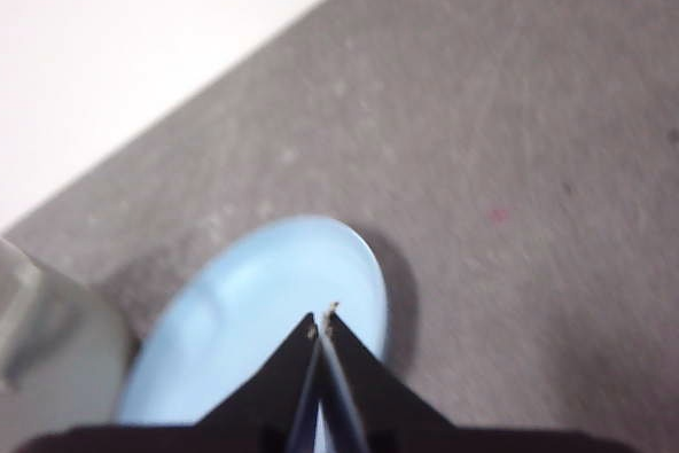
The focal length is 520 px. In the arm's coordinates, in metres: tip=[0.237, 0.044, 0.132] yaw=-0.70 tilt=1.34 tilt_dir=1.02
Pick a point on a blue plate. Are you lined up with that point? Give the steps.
Blue plate: at (224, 325)
Spot straight below the gripper: below the image
Error right in the image ≈ -0.154 m
Error up in the image ≈ 0.163 m
Image right, in the arm's axes = (cos(yaw), sin(yaw)) = (cos(-0.70), sin(-0.70)) = (0.765, -0.644)
Image up, in the arm's axes = (-sin(yaw), cos(yaw)) = (0.644, 0.765)
Move = error right × image right + error up × image up = -0.154 × (0.765, -0.644) + 0.163 × (0.644, 0.765) = (-0.013, 0.224) m
Target = tip + move = (0.237, 0.044) + (-0.013, 0.224) = (0.224, 0.268) m
Length of the move = √((-0.013)² + 0.224²) = 0.224 m
Lined up (within 0.02 m)? 0.224 ≥ 0.02, so no
